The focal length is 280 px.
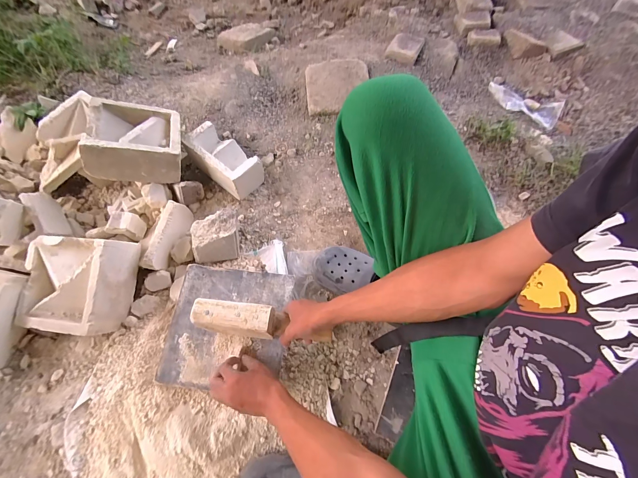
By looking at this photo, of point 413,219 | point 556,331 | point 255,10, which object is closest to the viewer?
point 556,331

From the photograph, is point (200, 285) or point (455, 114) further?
point (455, 114)

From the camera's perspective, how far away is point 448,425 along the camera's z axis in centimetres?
30.9

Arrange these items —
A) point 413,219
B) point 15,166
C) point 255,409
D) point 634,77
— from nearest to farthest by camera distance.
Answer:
point 413,219, point 255,409, point 15,166, point 634,77

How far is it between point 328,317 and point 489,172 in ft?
2.22

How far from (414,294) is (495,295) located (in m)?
0.09

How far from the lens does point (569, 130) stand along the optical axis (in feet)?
2.84

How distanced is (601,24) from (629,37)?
11.3 cm

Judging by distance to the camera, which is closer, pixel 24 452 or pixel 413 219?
pixel 413 219

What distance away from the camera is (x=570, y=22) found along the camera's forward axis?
1032 mm

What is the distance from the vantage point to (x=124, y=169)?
2.196ft

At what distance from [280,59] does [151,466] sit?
1.19 meters

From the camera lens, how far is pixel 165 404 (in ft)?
1.74

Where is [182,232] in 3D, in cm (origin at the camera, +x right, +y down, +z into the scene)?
(-34.2, -1.7, 70.5)

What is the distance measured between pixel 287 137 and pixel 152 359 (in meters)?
0.67

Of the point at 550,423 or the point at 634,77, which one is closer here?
the point at 550,423

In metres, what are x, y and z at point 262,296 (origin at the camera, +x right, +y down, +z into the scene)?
(-0.125, 0.125, 0.616)

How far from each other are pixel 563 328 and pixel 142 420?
650mm

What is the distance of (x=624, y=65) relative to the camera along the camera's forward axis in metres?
0.92

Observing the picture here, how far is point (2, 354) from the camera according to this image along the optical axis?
587 millimetres

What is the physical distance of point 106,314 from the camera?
0.59 metres

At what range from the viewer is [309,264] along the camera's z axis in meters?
0.71

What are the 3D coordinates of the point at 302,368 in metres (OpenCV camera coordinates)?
(-0.035, 0.276, 0.598)
